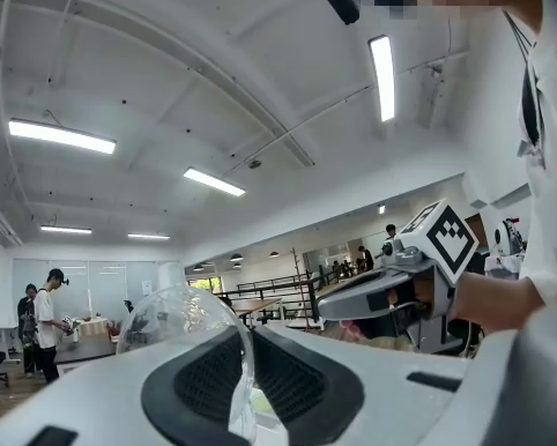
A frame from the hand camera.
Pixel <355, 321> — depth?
19cm
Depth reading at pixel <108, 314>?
278cm
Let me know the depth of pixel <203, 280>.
523cm
